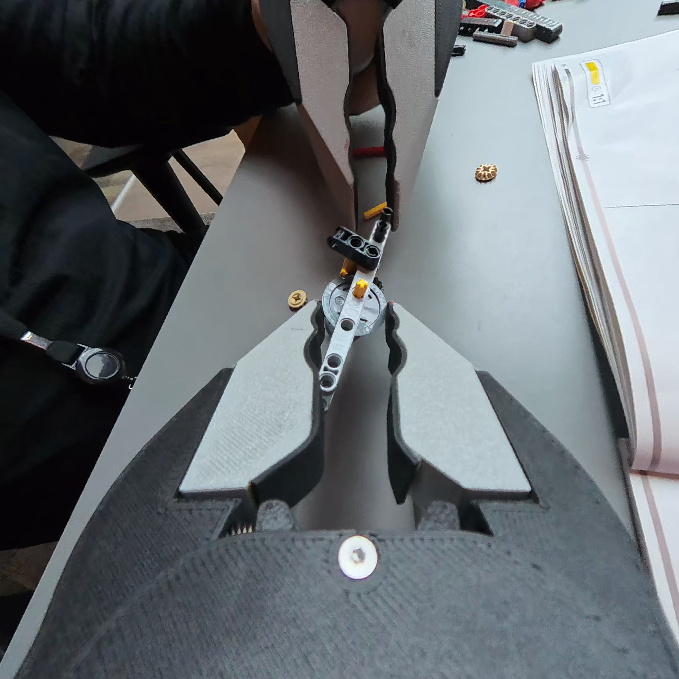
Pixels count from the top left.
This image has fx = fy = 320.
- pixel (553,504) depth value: 6 centimetres
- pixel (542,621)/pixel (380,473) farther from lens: pixel (380,473)
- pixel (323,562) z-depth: 5 centimetres
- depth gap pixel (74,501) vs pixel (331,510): 17 centimetres
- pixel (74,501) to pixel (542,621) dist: 41 centimetres
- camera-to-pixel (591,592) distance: 5 centimetres
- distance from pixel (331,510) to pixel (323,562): 11 centimetres
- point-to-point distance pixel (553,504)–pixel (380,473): 10 centimetres
